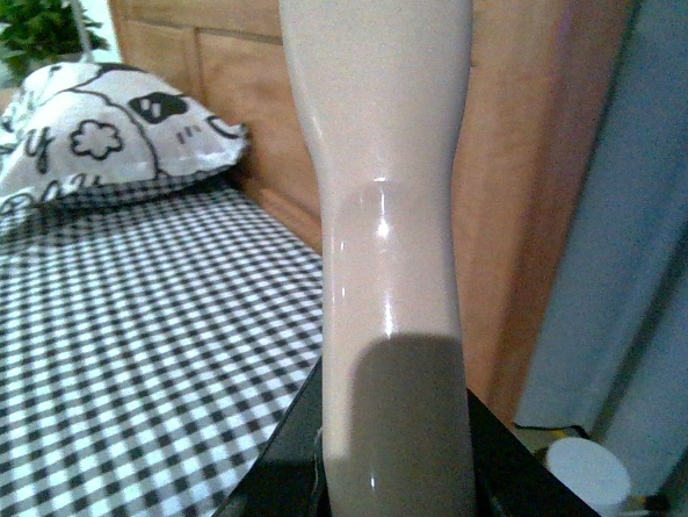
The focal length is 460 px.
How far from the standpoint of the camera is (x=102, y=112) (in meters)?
0.672

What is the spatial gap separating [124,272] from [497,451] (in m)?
0.582

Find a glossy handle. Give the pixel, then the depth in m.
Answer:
[379, 155], 0.082 m

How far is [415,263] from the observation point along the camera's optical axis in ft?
0.244

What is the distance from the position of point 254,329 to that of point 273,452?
40.9 cm

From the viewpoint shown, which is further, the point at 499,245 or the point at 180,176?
the point at 180,176

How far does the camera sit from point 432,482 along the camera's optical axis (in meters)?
0.064

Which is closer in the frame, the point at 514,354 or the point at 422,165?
the point at 422,165

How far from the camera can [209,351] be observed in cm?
44.1

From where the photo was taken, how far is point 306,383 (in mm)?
87

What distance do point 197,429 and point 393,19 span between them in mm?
352

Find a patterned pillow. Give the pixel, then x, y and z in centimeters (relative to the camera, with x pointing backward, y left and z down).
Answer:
[96, 143], at (-66.0, 35.7, -16.6)

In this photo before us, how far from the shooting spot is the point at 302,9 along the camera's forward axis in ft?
0.315

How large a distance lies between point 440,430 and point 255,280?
49.4 cm

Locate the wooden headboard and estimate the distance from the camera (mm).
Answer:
(259,97), 670 mm

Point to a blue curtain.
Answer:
(652, 213)

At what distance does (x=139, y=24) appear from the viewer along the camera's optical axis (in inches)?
37.06

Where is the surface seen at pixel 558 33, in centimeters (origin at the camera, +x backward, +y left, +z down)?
(-28.8, -13.3, -14.0)

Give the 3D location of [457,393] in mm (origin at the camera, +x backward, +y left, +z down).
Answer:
(-70, -17, 21)

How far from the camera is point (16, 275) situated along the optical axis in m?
0.568
